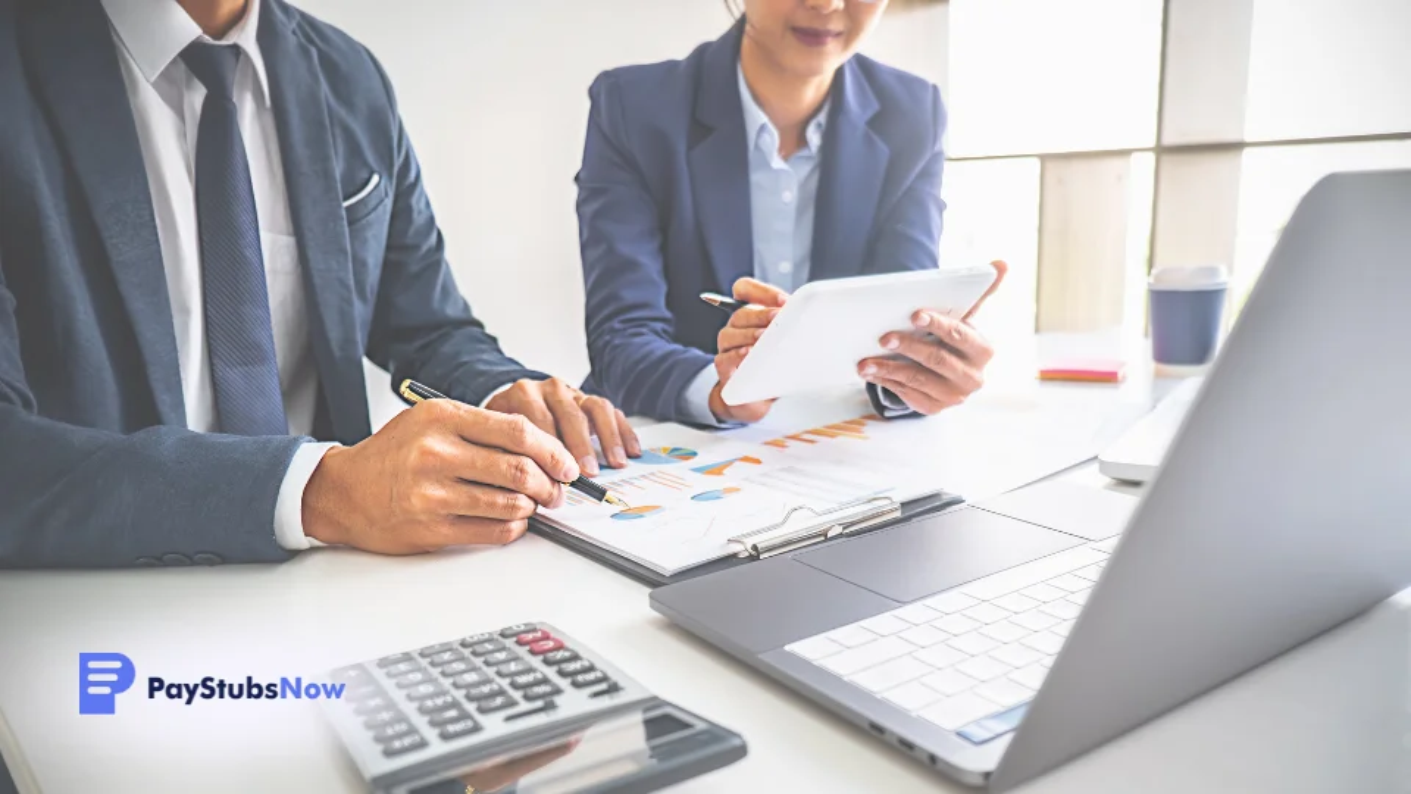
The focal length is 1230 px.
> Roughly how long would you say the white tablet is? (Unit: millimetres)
roughly 225 mm
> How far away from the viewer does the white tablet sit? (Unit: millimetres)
roughly 934 mm
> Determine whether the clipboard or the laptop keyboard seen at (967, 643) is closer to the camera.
the laptop keyboard
